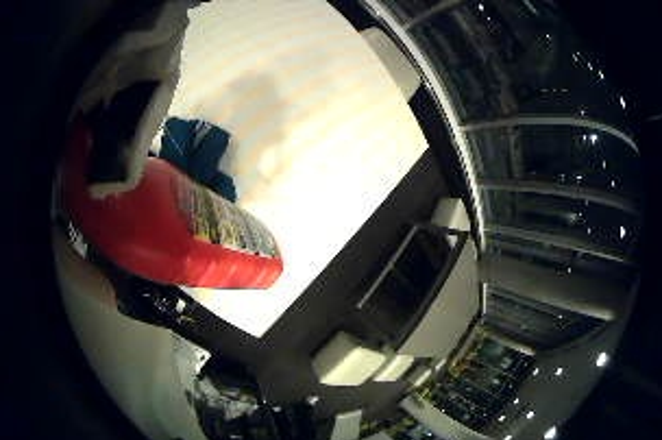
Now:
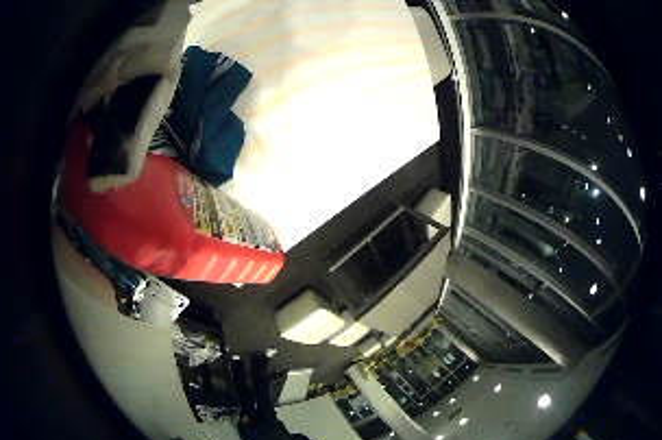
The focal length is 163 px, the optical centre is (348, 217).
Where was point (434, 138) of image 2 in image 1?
[423, 148]
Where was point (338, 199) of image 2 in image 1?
[341, 232]
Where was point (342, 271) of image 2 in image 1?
[371, 305]
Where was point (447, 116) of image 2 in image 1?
[430, 123]
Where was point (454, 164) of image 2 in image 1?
[454, 165]
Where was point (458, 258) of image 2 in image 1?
[489, 259]
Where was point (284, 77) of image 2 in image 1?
[260, 129]
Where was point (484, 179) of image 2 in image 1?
[489, 172]
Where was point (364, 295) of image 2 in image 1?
[400, 325]
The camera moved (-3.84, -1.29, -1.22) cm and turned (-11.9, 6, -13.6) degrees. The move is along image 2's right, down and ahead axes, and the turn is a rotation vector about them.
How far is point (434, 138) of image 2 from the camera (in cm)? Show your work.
In image 1: (423, 148)
Lens distortion: too large to triangulate
Estimated depth ≈ 61.2 cm
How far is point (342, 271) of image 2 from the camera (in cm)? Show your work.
In image 1: (371, 305)
Lens distortion: too large to triangulate
Estimated depth ≈ 160.2 cm
